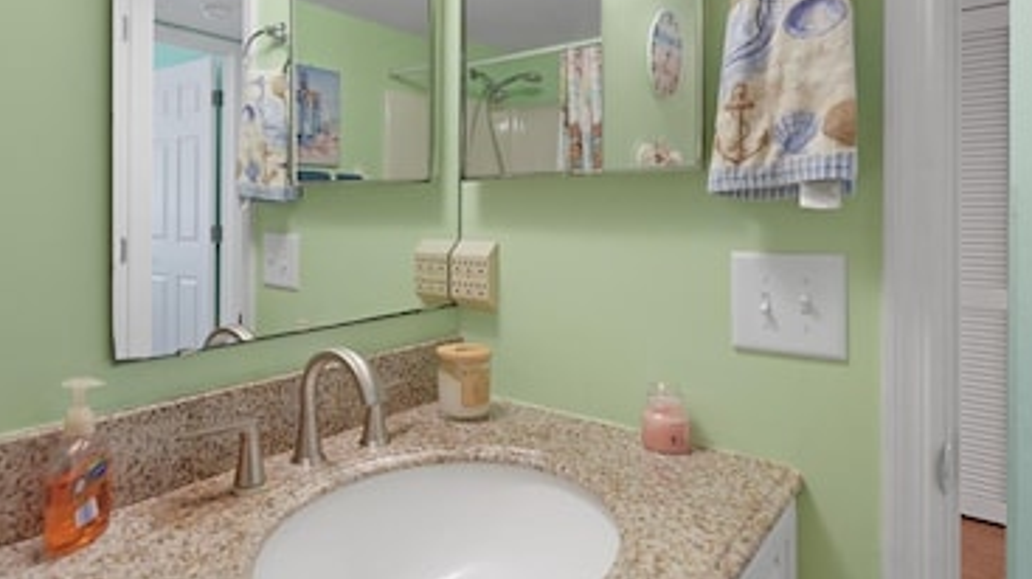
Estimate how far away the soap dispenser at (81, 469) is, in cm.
65.7
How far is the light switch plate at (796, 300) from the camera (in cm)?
88.5
